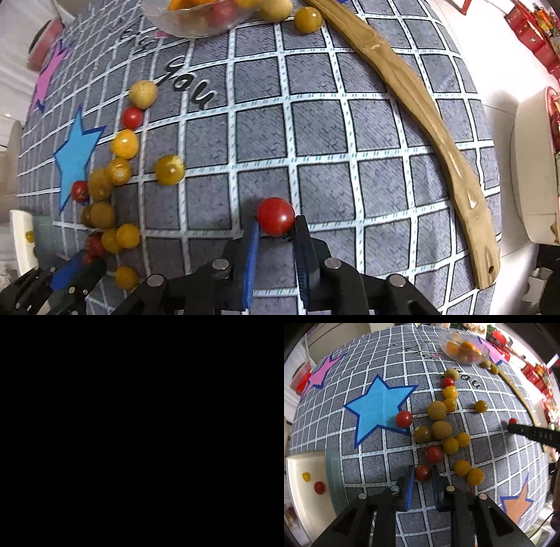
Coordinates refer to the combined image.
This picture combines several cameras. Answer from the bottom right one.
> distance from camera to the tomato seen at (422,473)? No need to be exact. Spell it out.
eleven centimetres
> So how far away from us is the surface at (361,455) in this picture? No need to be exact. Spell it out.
thirteen centimetres
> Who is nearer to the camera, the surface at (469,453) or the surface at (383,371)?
the surface at (469,453)
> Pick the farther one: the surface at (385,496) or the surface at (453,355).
the surface at (453,355)
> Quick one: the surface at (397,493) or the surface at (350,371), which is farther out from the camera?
the surface at (350,371)
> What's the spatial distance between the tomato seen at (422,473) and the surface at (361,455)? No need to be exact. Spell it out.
nine centimetres
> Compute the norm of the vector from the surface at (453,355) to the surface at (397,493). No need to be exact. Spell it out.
twenty-five centimetres
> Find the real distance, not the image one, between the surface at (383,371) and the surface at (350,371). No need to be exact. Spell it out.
ten centimetres
